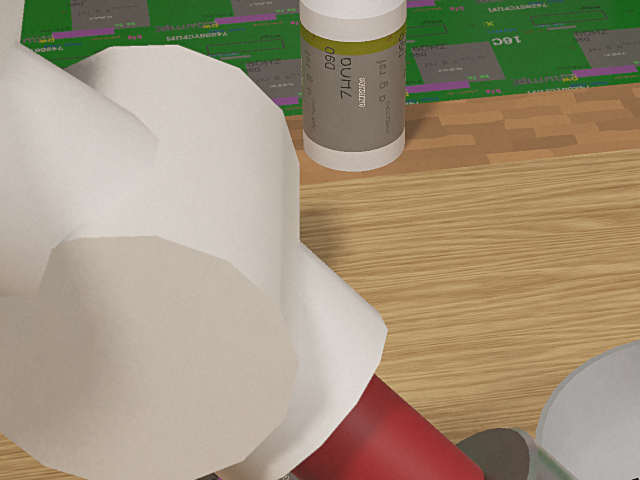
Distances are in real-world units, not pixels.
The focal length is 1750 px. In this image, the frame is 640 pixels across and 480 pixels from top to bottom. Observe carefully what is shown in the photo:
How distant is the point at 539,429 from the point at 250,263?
332 mm

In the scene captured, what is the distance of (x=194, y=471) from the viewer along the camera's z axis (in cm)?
52.2

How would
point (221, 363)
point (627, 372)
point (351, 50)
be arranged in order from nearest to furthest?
point (221, 363), point (627, 372), point (351, 50)

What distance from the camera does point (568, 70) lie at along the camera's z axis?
2498mm

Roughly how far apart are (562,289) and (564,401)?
21.4 cm

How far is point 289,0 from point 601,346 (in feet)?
5.793

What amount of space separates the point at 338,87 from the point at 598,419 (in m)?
0.328

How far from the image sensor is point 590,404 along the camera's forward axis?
0.837 m

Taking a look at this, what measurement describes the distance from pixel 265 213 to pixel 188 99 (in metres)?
0.046

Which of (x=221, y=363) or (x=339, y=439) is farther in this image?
(x=339, y=439)

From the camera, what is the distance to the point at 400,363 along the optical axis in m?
0.971

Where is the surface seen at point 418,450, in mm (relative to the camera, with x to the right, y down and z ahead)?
(31, 67, 555)

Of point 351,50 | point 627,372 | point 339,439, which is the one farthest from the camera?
point 351,50

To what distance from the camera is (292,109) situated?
242.7 centimetres

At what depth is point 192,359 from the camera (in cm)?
49.7

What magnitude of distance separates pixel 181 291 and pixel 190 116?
0.066 metres

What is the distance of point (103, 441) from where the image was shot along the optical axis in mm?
515

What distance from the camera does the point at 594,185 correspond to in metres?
1.108

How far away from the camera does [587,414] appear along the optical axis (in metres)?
0.840

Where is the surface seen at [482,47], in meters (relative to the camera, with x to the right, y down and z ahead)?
(0.238, -0.282, 2.555)

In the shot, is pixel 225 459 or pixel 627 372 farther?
pixel 627 372

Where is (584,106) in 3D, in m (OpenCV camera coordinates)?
(0.179, -0.091, 1.185)
